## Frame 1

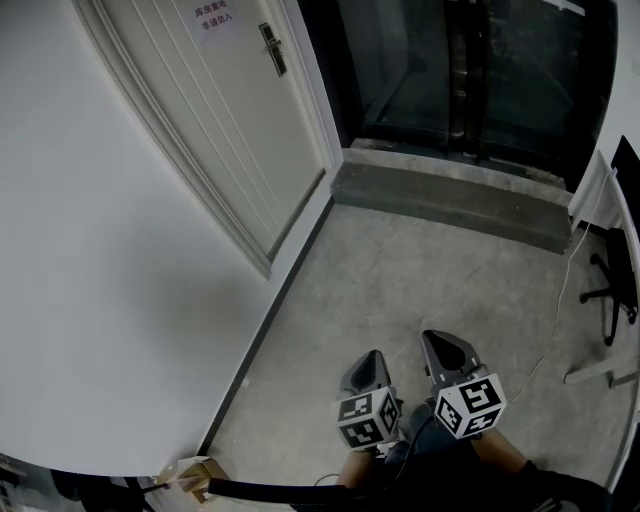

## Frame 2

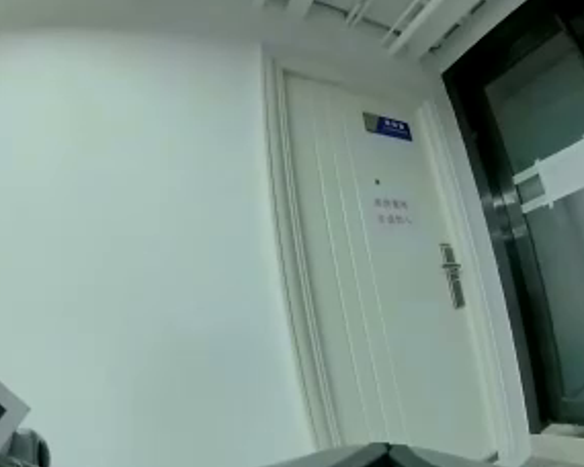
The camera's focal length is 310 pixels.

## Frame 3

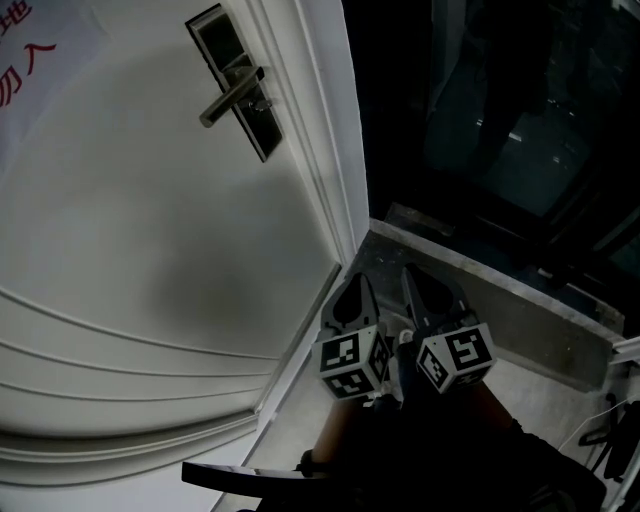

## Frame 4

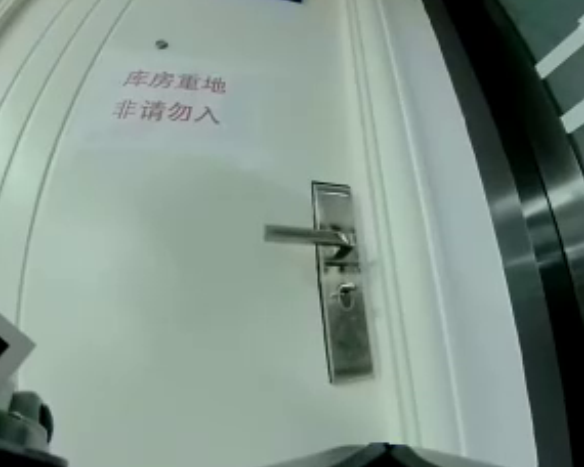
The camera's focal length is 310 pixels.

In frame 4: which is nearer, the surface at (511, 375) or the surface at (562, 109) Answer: the surface at (511, 375)
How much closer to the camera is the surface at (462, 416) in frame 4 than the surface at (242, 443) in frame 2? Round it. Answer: 48 centimeters
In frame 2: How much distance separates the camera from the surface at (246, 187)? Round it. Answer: about 116 centimeters
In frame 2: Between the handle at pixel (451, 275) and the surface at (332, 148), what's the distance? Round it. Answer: about 82 centimeters
